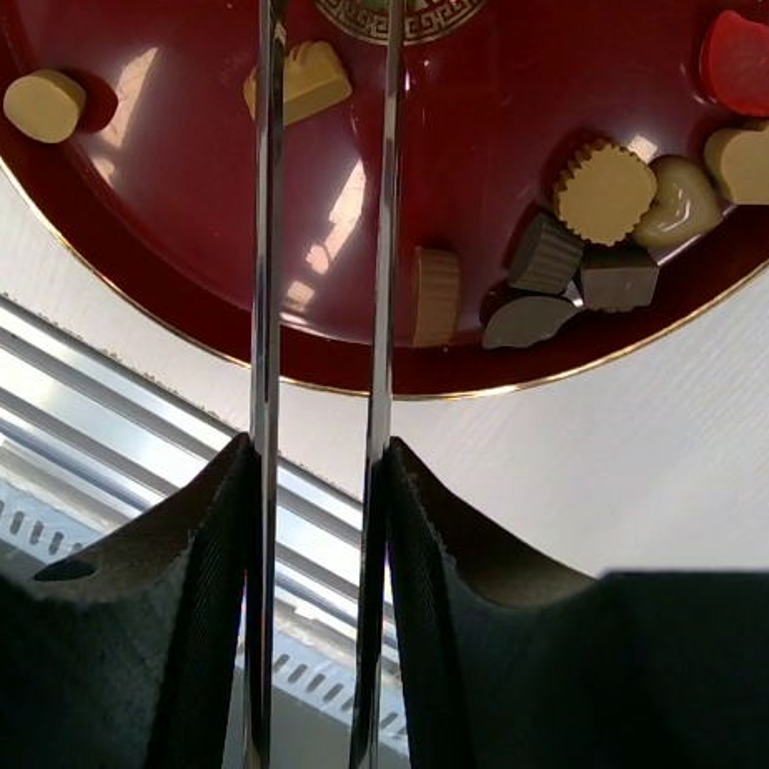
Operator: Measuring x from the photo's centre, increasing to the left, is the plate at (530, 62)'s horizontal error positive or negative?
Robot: negative
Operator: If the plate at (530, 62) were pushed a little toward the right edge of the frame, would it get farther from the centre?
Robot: yes
